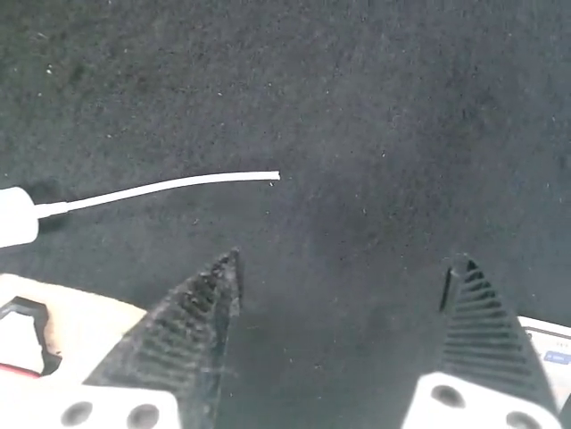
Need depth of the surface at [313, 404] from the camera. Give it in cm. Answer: 23.9 cm
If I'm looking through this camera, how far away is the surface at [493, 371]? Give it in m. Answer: 0.081 m
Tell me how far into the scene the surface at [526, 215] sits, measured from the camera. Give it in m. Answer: 0.242 m
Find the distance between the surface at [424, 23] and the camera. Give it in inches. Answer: 7.8 in
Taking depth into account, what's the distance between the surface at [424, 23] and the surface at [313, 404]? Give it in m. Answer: 0.215 m
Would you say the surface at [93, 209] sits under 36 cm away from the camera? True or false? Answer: true
